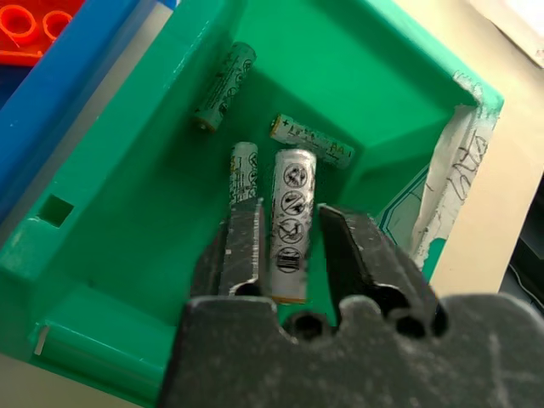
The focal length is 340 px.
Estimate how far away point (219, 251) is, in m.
0.073
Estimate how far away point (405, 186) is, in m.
0.149
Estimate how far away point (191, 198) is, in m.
0.174
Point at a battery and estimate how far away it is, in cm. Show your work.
Pixel: (291, 223)
Edges: (285, 303), (296, 148)
Apparent size = sqrt((296 - 285)**2 + (303 - 148)**2) = 155 px
Real size ~ 5.6 cm
Distance = focal length * real size / apparent size = 340 * 5.6 / 155 = 12.3 cm
